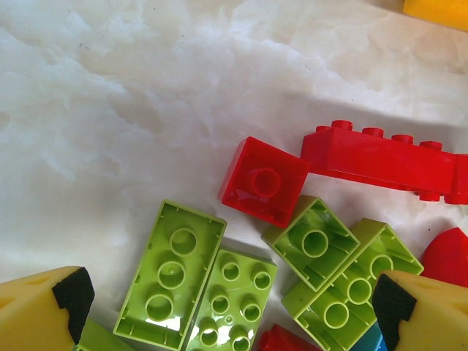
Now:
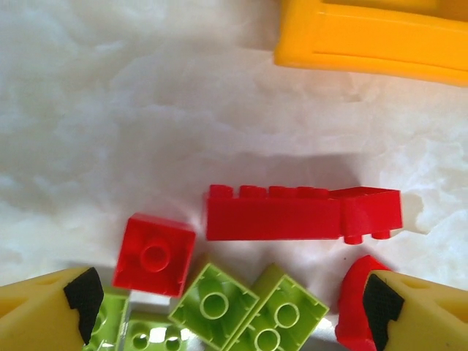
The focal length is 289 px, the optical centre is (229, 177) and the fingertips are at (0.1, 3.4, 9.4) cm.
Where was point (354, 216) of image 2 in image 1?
[466, 173]
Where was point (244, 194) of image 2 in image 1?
[368, 133]
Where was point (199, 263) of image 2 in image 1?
[307, 197]
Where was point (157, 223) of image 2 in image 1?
[273, 148]
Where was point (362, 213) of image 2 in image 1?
out of view
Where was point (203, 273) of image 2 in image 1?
[311, 207]
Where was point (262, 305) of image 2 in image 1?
[362, 250]
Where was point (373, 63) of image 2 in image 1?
out of view
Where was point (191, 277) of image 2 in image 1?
[296, 210]
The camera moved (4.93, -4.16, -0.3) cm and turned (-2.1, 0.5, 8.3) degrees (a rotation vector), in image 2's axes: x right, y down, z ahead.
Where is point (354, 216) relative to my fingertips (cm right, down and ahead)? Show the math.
In image 1: (466, 173)
Lens distortion: small
Corrected for the turn = (466, 173) rotated by (2.1, -0.5, -8.3) degrees = (459, 129)
Parallax in x = 459 - 354 = 105 px
Pixels from centre = 459 - 229 = 230 px
Depth = (focal length × move right - pixels from centre × move ahead) / parallax = (289 × 4.93 - 230 × (-0.3)) / 105 = (1424.77 - (-69)) / 105 = 1493.77 / 105 = 14.2 cm
Right of the camera = (x - centre x) × depth / focal length = (354 - 229) × 14.2 / 289 = 6.1 cm
Down from the camera = (y - centre y) × depth / focal length = (216 - 177) × 14.2 / 289 = 1.9 cm
From the fingertips = (right, down, depth) - fingertips = (6.1, 1.9, 14.2) - (0.1, 3.4, 9.4) = (6.0, -1.5, 4.8) cm
Between the fingers? no
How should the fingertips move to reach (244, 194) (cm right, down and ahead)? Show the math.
In image 1: (368, 133)
Lens distortion: small
Corrected for the turn = (368, 133) rotated by (2.1, -0.5, -8.3) degrees = (357, 103)
Parallax in x = 357 - 244 = 113 px
Pixels from centre = 357 - 229 = 128 px
Depth = (focal length × move right - pixels from centre × move ahead) / parallax = (289 × 4.93 - 128 × (-0.3)) / 113 = (1424.77 - (-38.4)) / 113 = 1463.17 / 113 = 12.9 cm
Right of the camera = (x - centre x) × depth / focal length = (244 - 229) × 12.9 / 289 = 0.7 cm
Down from the camera = (y - centre y) × depth / focal length = (194 - 177) × 12.9 / 289 = 0.8 cm
From the fingertips = (right, down, depth) - fingertips = (0.7, 0.8, 12.9) - (0.1, 3.4, 9.4) = (0.6, -2.6, 3.5) cm
Between the fingers? no
